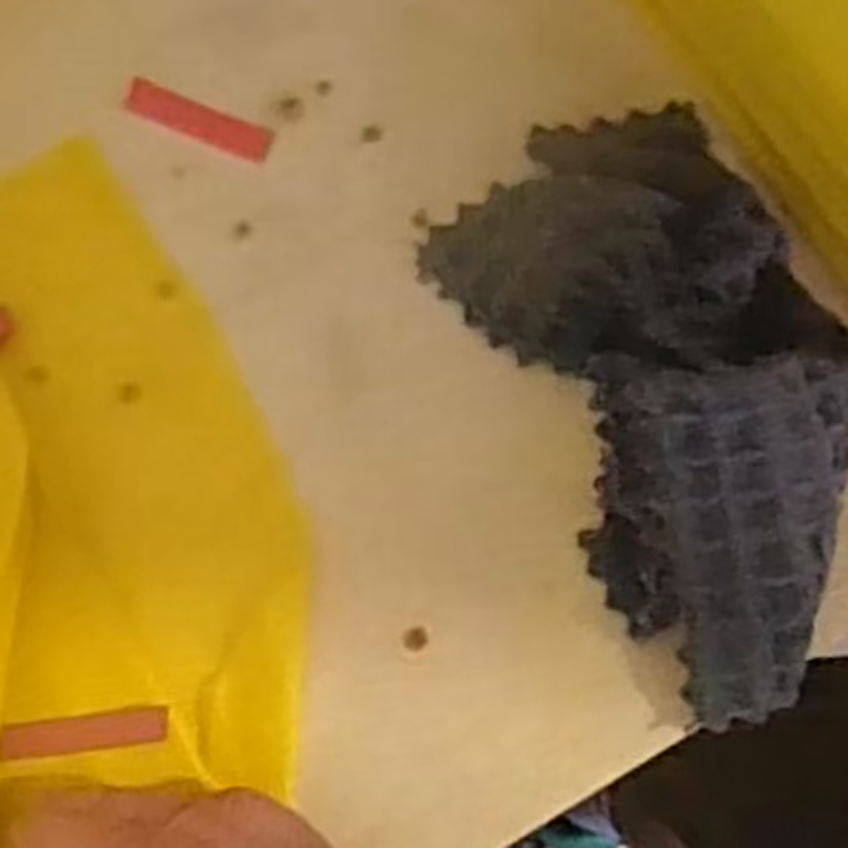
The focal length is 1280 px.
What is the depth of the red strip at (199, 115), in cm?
37.8
